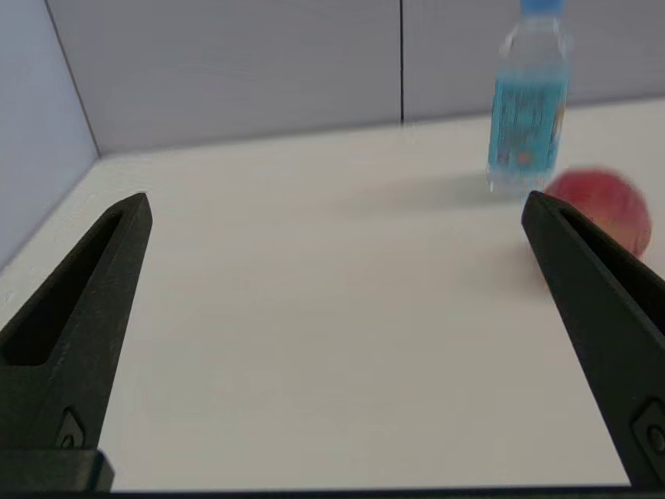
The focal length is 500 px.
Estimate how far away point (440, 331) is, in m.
0.324
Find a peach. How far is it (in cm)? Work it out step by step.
Position in the image: (605, 207)
Endpoints: (564, 170), (651, 231)
Size in the image = sqrt((651 - 564)**2 + (231 - 170)**2) = 106 px
Physical size ~ 6.6 cm
Distance = focal length * physical size / size in the image = 500 * 6.6 / 106 = 31.1 cm
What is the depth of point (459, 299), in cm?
34.8
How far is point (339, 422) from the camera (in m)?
0.274
